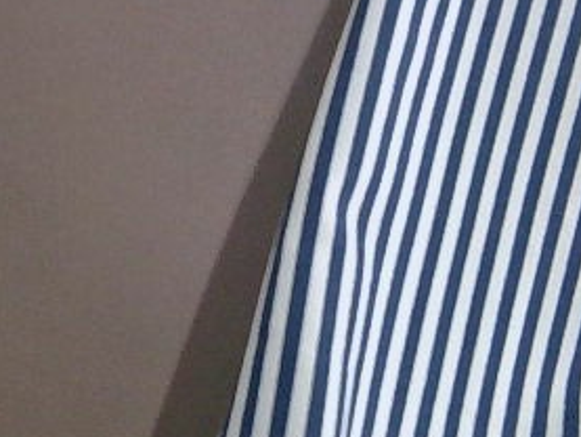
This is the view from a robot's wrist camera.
The camera is separated from the shirt at (571, 274) by 21.4 cm.
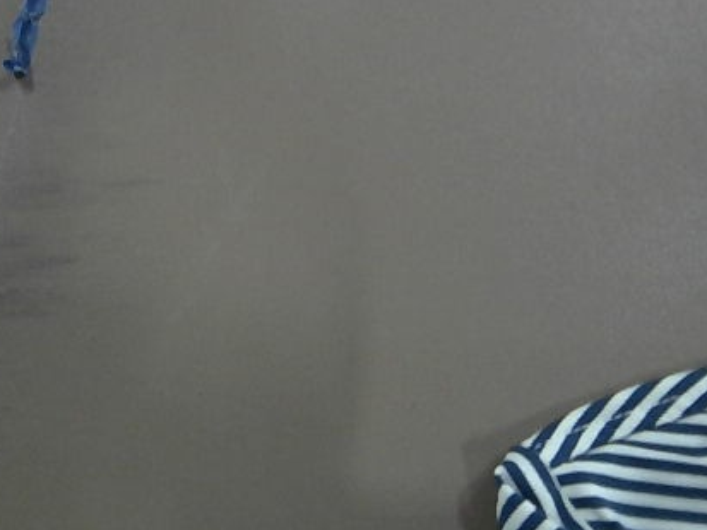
The camera is separated from the navy-and-white striped polo shirt at (661, 525) by 21.2 cm.
